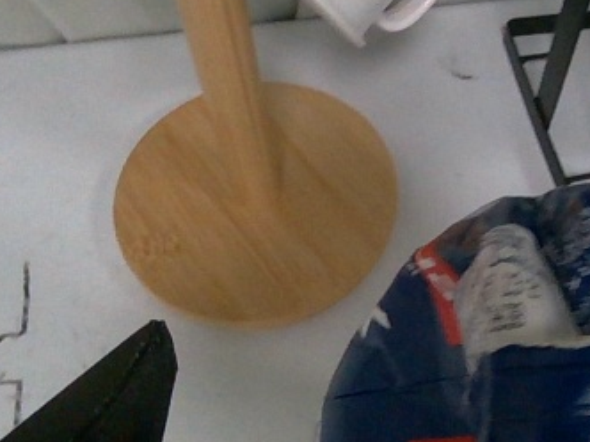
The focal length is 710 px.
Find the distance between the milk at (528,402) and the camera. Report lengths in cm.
roughly 7.4 centimetres

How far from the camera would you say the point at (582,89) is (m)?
roughly 0.348 metres

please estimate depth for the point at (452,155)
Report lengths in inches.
roughly 13.3 inches

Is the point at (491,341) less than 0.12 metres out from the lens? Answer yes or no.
yes

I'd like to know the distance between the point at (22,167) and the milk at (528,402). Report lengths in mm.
roughly 321 millimetres

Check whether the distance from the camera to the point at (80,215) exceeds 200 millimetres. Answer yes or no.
yes

